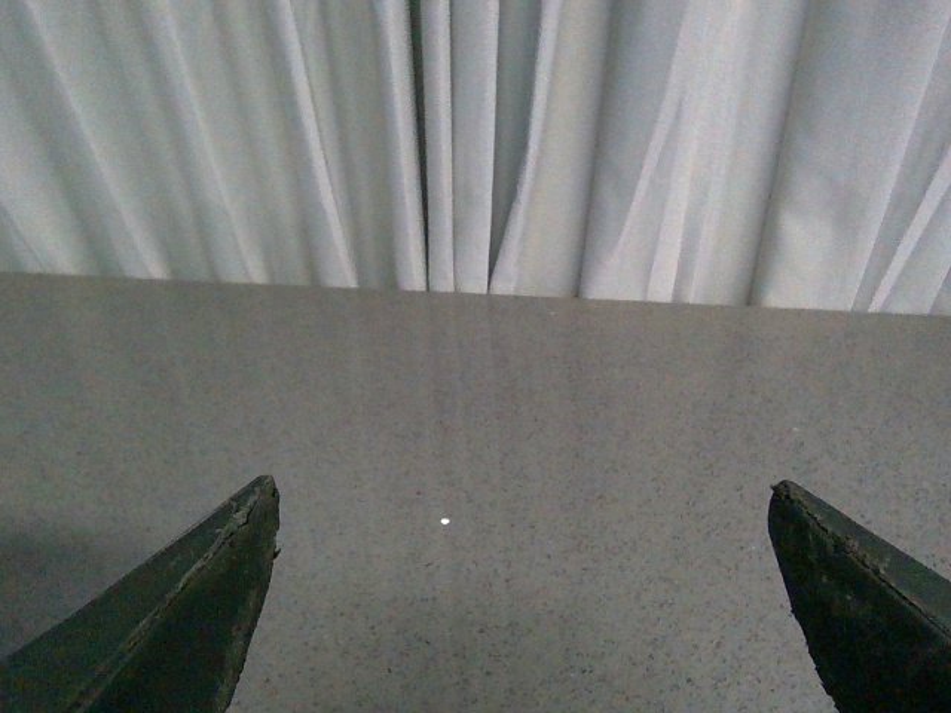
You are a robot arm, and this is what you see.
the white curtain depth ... 56.3 centimetres
